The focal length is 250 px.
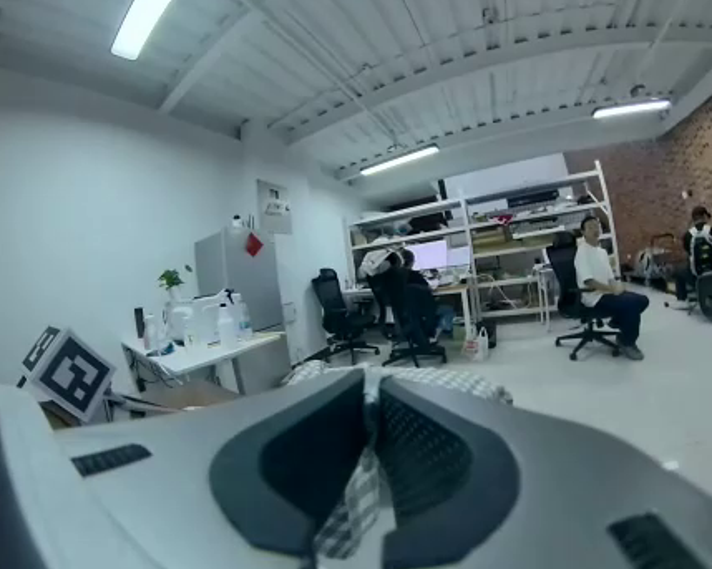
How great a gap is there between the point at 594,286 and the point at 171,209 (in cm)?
359.5

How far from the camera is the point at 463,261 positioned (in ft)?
8.951

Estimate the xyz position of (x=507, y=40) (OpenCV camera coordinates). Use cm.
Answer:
(129.5, -208.8, 132.4)

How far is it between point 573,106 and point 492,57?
6.281ft

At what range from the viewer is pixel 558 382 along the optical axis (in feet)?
4.864

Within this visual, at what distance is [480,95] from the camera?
217.1cm

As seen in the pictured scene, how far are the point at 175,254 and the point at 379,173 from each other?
137.61 inches

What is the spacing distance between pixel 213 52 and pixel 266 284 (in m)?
1.815

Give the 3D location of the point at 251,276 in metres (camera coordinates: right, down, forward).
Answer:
(-0.830, -0.055, 1.912)

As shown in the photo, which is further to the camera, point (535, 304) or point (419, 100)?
point (535, 304)

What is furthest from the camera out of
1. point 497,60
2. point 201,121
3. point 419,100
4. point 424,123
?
point 424,123

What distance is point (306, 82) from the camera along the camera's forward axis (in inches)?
74.07

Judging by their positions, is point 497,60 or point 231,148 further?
point 231,148

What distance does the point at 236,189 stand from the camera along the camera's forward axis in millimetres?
2374

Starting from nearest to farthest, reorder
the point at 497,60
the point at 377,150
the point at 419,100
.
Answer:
the point at 497,60 → the point at 419,100 → the point at 377,150

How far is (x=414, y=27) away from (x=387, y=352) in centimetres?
321.4

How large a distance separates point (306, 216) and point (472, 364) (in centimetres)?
251.0

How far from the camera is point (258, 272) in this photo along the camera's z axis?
1.964 m

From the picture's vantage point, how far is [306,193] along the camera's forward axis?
3.045 meters

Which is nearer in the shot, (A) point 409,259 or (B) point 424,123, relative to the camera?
(A) point 409,259

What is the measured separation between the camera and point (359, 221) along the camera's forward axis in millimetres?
3928

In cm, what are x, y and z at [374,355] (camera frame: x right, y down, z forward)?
(20.9, 84.2, 289.5)

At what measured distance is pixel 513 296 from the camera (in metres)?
3.162
